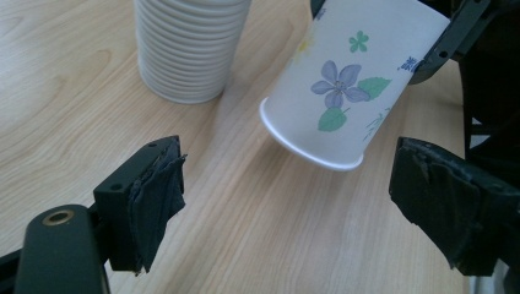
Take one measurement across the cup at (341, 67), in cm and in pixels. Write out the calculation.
Actual size ≈ 5.7 cm
Endpoints: (302, 42), (395, 101)
Apparent size = sqrt((395 - 302)^2 + (101 - 42)^2) = 110 px
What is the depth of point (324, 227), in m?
0.20
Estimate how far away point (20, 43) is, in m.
0.19
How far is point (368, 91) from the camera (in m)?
0.13
